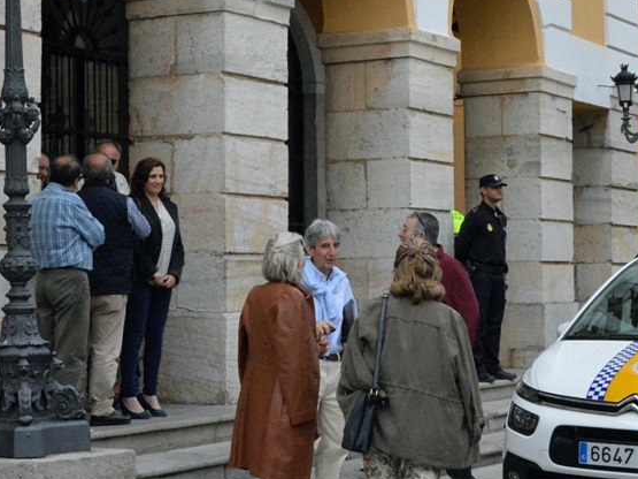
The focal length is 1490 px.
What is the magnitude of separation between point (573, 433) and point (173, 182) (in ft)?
15.6

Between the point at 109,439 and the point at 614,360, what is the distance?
325cm

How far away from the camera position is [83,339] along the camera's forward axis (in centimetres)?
926

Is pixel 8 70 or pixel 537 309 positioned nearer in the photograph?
pixel 8 70

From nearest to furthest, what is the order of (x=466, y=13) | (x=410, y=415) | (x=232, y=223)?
(x=410, y=415), (x=232, y=223), (x=466, y=13)

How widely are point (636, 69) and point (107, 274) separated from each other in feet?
37.9

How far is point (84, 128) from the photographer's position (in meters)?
12.9

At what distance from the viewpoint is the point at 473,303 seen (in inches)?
378

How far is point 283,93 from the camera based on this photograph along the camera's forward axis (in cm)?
1215

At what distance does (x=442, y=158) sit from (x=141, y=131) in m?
3.85

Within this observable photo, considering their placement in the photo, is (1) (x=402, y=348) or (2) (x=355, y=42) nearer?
(1) (x=402, y=348)

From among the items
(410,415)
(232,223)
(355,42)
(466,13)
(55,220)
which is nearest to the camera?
(410,415)

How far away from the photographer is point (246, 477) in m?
9.81

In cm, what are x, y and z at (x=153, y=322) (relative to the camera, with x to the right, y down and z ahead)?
(-118, 59, 1058)

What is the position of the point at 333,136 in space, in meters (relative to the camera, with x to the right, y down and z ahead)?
(0.15, -1.01, 14.55)

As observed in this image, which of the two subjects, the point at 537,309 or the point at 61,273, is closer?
the point at 61,273

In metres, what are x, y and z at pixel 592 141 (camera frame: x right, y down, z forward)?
(3.46, -1.24, 18.74)

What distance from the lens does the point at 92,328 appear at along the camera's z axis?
9881 millimetres

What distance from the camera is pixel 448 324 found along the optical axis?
6840 millimetres

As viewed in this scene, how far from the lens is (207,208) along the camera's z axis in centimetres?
1154

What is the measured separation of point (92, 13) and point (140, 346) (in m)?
3.95

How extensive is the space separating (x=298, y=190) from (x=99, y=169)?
5.89 m

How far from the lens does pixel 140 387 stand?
1082 cm
